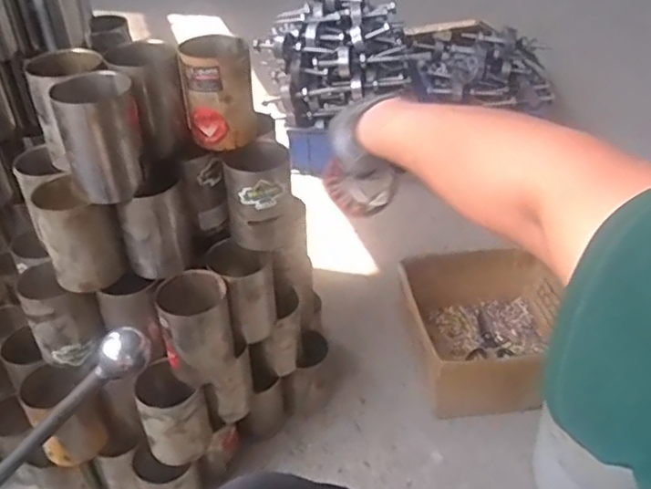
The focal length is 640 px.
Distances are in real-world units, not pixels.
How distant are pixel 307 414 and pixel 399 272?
321mm

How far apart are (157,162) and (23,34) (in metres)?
0.630

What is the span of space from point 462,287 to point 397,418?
320 millimetres

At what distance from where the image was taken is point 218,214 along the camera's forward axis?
920mm

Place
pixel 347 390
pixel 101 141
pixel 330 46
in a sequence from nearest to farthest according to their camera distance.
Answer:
pixel 101 141, pixel 347 390, pixel 330 46

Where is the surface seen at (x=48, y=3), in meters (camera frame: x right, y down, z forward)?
(-0.524, -0.457, 1.205)

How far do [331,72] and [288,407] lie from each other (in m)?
0.862

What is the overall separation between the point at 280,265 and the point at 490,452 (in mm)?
472

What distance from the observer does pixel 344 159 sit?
691 millimetres

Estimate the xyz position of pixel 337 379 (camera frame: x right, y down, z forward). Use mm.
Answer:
(23, 251, 1180)

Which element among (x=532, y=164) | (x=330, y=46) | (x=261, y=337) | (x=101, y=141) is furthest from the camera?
(x=330, y=46)

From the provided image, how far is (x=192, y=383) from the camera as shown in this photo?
0.894 metres

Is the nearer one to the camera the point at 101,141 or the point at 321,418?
the point at 101,141

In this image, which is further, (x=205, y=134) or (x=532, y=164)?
(x=205, y=134)

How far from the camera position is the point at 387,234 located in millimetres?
1432

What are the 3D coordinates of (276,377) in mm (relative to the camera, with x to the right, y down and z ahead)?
(-81, 220, 1053)

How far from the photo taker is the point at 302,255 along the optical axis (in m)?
1.022

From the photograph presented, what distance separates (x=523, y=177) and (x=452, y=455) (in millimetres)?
742

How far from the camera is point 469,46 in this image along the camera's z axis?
178.1 centimetres

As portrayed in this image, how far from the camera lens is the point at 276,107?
5.777 feet

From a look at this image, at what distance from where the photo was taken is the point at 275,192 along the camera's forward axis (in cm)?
84.7

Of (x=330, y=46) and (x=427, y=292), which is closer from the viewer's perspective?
(x=427, y=292)

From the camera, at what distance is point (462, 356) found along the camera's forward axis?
121.7 centimetres
